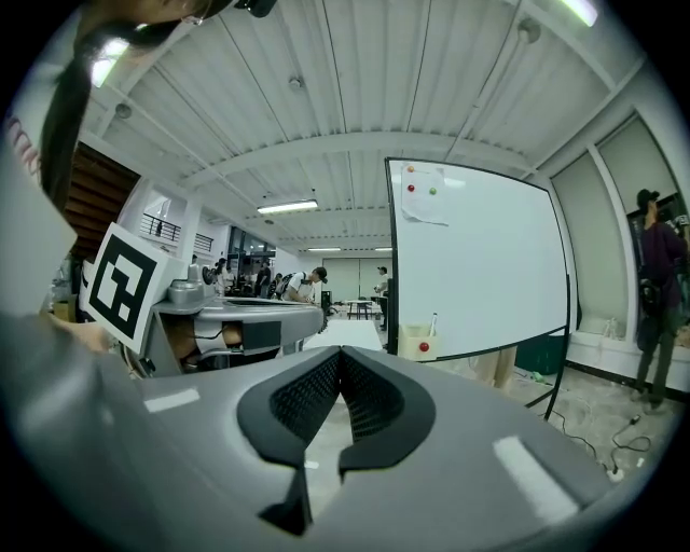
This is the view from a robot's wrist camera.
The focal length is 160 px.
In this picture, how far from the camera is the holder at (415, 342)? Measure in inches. 18.0 inches, roughly.
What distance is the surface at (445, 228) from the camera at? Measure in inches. 22.7 inches or so.
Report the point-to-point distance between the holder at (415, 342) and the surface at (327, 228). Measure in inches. Close to 134.3 inches.
